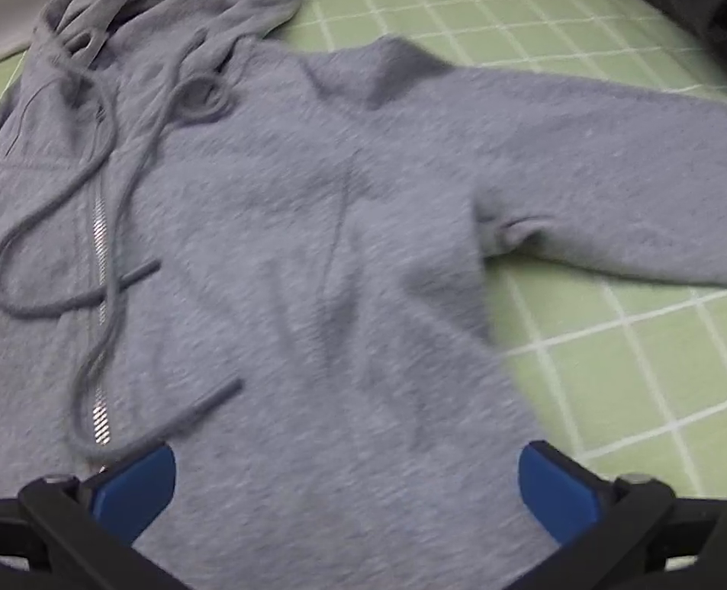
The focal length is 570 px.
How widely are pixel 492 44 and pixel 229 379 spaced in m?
0.27

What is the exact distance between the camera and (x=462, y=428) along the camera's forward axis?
0.557ft

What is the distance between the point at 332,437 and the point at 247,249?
9.0 cm

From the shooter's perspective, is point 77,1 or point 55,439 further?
point 77,1

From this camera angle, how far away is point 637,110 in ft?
0.93

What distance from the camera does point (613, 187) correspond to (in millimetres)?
250

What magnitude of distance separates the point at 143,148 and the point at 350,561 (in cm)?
22.6

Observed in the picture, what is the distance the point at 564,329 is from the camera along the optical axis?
0.21m

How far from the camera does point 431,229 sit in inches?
7.75

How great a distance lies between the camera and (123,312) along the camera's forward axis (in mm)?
227

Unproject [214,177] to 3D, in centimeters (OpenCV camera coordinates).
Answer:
(-7.0, -5.6, 25.8)

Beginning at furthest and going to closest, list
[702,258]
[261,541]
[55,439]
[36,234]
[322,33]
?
[322,33] > [36,234] > [702,258] > [55,439] > [261,541]

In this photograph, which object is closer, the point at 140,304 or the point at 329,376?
the point at 329,376

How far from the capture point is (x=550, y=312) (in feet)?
0.71

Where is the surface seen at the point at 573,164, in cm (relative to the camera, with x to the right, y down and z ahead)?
(10.2, -6.4, 26.0)

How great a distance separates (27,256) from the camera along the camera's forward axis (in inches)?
9.73

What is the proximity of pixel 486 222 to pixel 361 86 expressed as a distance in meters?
0.12

